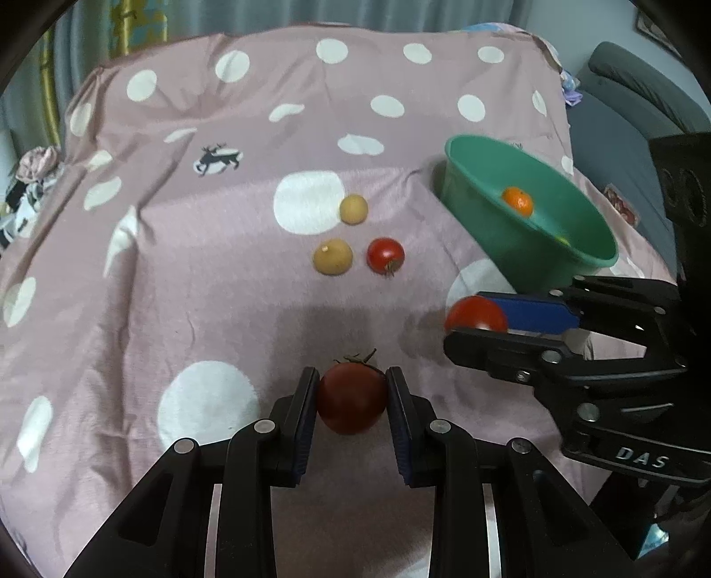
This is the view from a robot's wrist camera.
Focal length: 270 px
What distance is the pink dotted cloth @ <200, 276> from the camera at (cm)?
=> 18.9 cm.
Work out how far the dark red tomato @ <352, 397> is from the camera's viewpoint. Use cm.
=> The dark red tomato @ <352, 397> sits about 10.2 cm away.
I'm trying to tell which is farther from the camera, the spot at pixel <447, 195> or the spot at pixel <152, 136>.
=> I think the spot at pixel <152, 136>.
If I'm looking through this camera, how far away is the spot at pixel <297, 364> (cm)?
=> Roughly 16.1 cm.
